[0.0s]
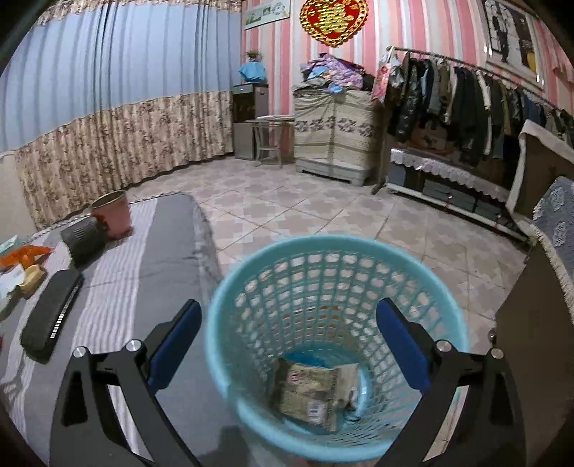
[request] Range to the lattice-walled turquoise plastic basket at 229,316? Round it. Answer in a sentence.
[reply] The z-distance from the camera to the lattice-walled turquoise plastic basket at 229,316 is 0.2 m.
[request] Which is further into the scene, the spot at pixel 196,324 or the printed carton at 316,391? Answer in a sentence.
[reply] Between the spot at pixel 196,324 and the printed carton at 316,391, the more distant from the lens is the printed carton at 316,391.
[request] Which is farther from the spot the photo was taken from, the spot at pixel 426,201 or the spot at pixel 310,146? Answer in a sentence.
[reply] Depth comparison of the spot at pixel 426,201 and the spot at pixel 310,146: the farther is the spot at pixel 310,146.
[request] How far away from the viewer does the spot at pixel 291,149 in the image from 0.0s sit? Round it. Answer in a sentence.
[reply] The range from the camera to the spot at pixel 291,149 in the image from 0.0s is 2.5 m.
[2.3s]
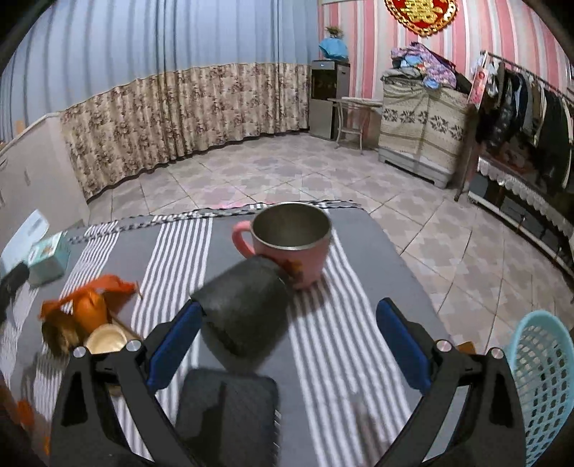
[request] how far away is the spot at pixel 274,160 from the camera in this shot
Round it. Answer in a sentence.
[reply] The range from the camera to the spot at pixel 274,160 is 1.9 m.
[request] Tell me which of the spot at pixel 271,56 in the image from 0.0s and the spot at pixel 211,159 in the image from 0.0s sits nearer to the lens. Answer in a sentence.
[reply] Between the spot at pixel 271,56 in the image from 0.0s and the spot at pixel 211,159 in the image from 0.0s, the one more in the foreground is the spot at pixel 271,56 in the image from 0.0s.
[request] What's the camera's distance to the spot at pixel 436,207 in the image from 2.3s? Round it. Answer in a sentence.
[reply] From the lens, the spot at pixel 436,207 in the image from 2.3s is about 1.3 m away.
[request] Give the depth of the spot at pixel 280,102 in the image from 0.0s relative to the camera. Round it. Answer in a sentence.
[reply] The spot at pixel 280,102 in the image from 0.0s sits 2.4 m from the camera.
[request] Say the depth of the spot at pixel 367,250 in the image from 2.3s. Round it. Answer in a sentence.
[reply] Measured from the camera, the spot at pixel 367,250 in the image from 2.3s is 0.3 m away.
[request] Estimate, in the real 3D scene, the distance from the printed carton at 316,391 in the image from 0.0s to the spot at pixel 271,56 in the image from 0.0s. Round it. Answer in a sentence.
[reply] The real-world distance between the printed carton at 316,391 in the image from 0.0s and the spot at pixel 271,56 in the image from 0.0s is approximately 3.2 m.
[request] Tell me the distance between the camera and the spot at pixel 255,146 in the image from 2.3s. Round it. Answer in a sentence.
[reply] Seen from the camera, the spot at pixel 255,146 in the image from 2.3s lies at a depth of 2.3 m.
